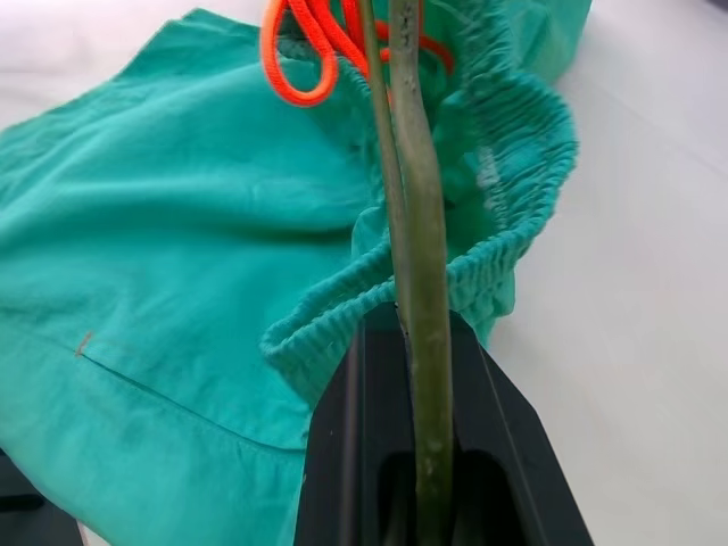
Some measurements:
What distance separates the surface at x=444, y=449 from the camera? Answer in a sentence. Seen from the camera, the surface at x=444, y=449 lies at a depth of 2 in.
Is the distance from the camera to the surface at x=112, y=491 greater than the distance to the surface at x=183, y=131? No.
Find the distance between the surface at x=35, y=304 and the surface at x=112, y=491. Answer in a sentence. Measured in 3D, the distance from the surface at x=35, y=304 to the surface at x=112, y=491 is 3 in.
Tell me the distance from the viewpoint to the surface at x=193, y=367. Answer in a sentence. The picture puts the surface at x=193, y=367 at a depth of 7 in.
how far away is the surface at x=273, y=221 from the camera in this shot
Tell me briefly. The surface at x=273, y=221 sits 8 in from the camera.
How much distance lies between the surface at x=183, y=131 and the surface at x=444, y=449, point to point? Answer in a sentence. Going straight from the surface at x=183, y=131 to the surface at x=444, y=449 covers 9 in.
